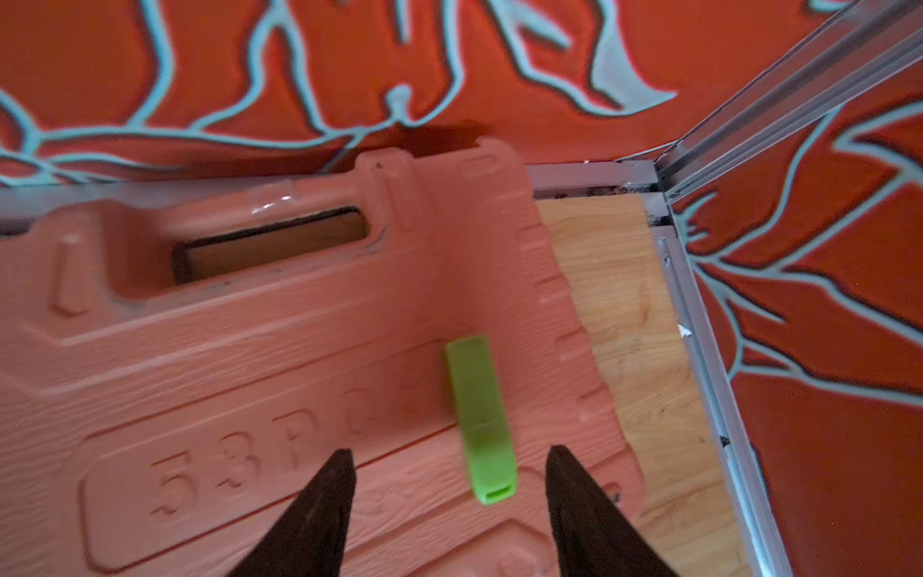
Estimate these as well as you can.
Operator: How far ahead of the fingertips is the green usb drive at [479, 409], measured along the gripper's pointing direction?
A) 5.2 cm B) 3.2 cm
Robot: B
Operator: Which side of the fingers is the green usb drive at [479, 409] on, and how far over? In centimeters, please.
Robot: right: 1.0 cm
